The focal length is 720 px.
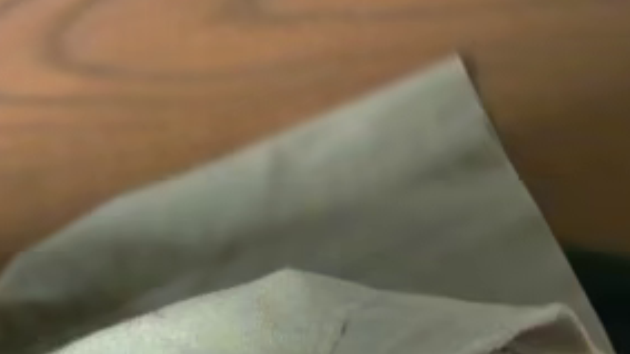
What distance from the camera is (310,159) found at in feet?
0.993

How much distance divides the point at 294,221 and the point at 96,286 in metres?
0.094

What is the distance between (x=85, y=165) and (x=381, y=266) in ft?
0.511

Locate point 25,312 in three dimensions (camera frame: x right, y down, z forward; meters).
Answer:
(-0.125, 0.059, 0.326)

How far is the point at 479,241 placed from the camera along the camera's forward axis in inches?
10.31

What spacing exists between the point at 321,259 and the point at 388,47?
3.70 inches

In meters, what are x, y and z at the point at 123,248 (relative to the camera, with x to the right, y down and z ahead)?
(-0.082, 0.031, 0.323)

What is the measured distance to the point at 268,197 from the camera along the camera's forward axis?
1.000ft

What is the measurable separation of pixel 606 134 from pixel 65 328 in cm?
23.5

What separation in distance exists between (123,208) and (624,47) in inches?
8.75

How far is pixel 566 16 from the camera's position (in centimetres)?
27.9

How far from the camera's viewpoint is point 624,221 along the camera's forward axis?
248 mm

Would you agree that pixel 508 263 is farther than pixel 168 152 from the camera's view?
No

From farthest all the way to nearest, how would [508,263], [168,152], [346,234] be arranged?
[168,152]
[346,234]
[508,263]

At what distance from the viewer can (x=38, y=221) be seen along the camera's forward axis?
0.347 meters

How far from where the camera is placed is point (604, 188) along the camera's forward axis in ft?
0.834

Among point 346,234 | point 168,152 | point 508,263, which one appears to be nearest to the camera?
point 508,263

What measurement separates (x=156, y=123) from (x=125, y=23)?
2.46 inches

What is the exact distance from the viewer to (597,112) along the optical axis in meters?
0.263

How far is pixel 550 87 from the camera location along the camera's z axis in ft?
0.894

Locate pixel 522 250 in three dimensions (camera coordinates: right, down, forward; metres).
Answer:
(0.074, 0.026, 0.255)

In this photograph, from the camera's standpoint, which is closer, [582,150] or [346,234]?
[582,150]

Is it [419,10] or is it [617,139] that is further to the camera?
[419,10]
